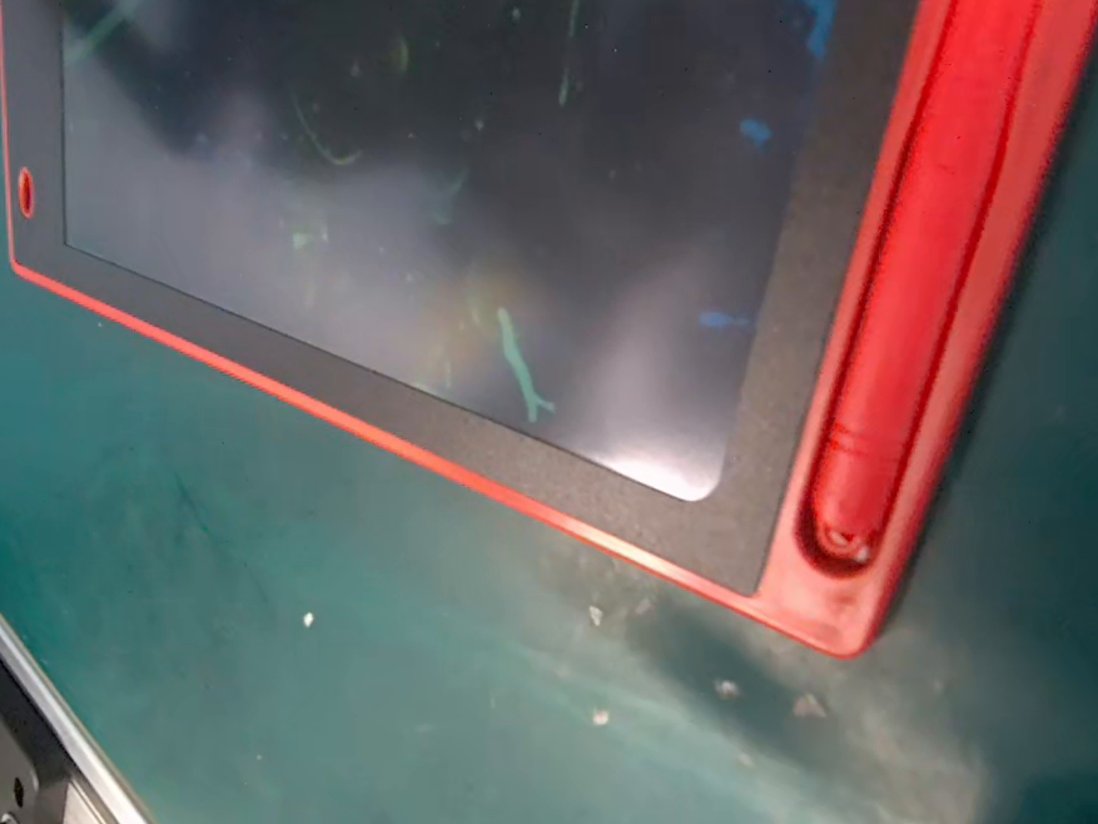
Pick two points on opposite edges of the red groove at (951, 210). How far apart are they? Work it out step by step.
Real span ≈ 1.7 cm
Edges: (873, 185), (1025, 234)
Apparent span = √((1025 - 873)² + (234 - 185)²) = 160 px
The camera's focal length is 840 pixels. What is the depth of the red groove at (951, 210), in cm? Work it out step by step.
Distance = focal length × real span / apparent span = 840 × 1.7 / 160 = 8.9 cm
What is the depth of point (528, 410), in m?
0.13
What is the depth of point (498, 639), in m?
0.15
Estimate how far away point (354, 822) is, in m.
0.18
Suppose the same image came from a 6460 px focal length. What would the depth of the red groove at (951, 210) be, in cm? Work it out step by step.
Distance = focal length × real span / apparent span = 6460 × 1.7 / 160 = 68.6 cm
